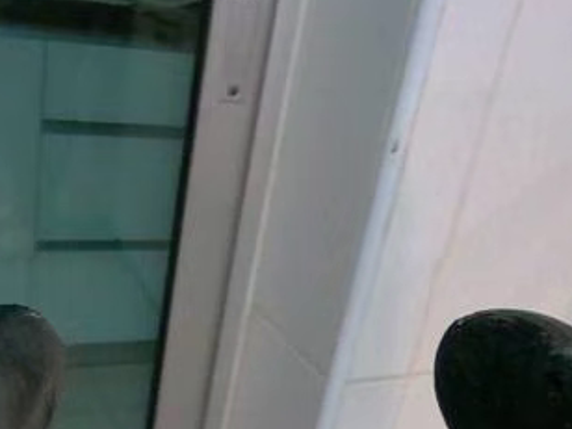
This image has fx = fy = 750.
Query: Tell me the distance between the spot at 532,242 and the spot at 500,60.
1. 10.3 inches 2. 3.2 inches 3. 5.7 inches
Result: 3
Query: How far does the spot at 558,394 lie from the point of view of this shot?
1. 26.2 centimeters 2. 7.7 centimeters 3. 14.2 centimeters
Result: 2
